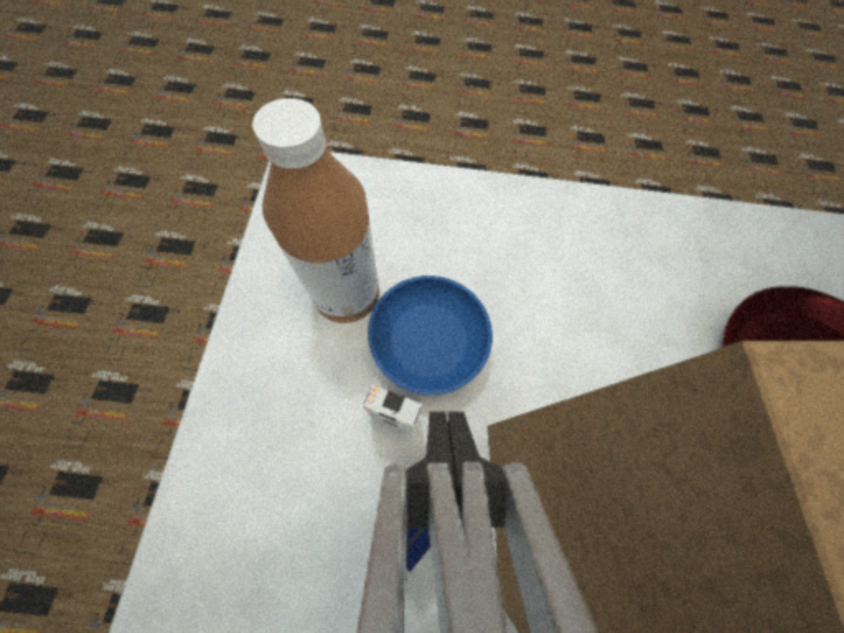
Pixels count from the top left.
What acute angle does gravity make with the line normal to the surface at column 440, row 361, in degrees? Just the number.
0
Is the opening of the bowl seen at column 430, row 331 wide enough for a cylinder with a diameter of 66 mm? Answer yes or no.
yes
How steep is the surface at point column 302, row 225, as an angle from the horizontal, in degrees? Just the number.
63
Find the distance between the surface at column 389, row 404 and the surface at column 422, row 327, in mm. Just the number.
98
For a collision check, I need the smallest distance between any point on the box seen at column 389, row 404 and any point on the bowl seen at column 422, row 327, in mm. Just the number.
11
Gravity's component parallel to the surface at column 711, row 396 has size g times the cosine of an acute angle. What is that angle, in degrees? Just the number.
0
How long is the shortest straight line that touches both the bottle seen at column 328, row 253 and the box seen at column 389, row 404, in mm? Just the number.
72
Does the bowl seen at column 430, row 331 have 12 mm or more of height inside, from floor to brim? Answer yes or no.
yes
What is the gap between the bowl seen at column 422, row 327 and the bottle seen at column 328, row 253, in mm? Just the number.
7
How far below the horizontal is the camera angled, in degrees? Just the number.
69
